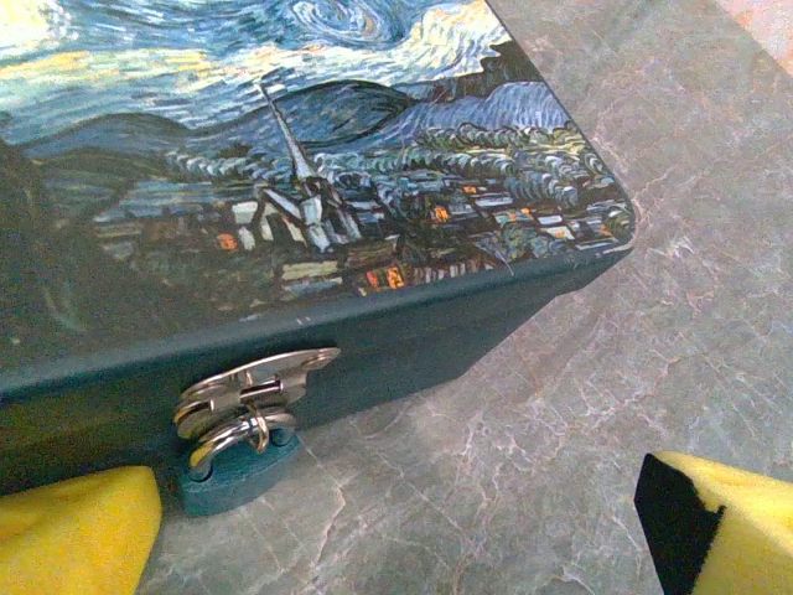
fingertip distance (the small teal-bodied padlock located at x=238, y=474) - 3 cm.
